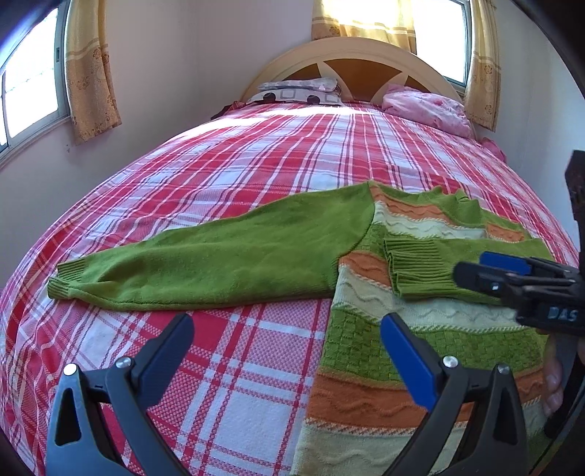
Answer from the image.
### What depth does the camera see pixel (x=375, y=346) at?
14.7 centimeters

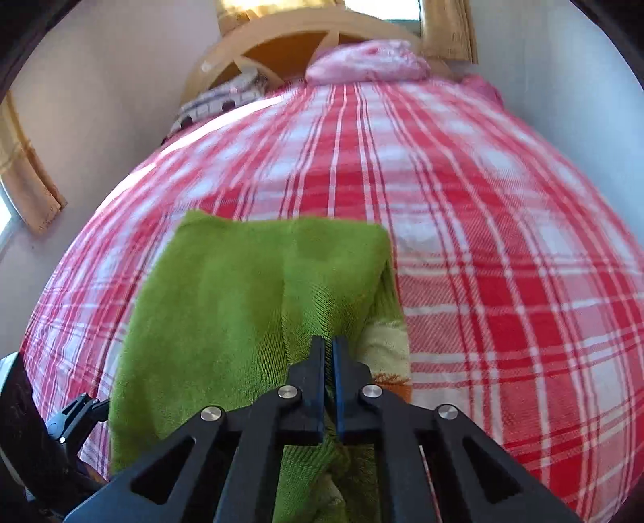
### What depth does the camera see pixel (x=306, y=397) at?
7.5 centimeters

